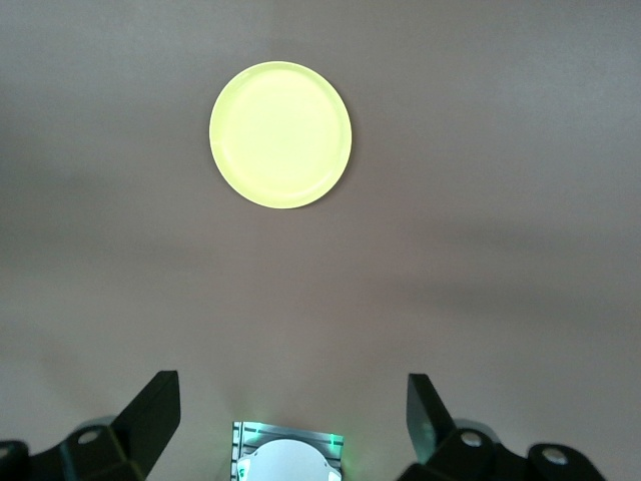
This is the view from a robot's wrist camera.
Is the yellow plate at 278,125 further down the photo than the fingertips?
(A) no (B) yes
(A)

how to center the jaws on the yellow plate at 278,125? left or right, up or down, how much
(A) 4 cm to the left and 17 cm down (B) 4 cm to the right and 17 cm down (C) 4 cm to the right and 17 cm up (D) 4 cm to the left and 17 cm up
(D)

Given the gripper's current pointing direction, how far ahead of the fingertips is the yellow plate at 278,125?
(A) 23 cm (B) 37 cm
(B)

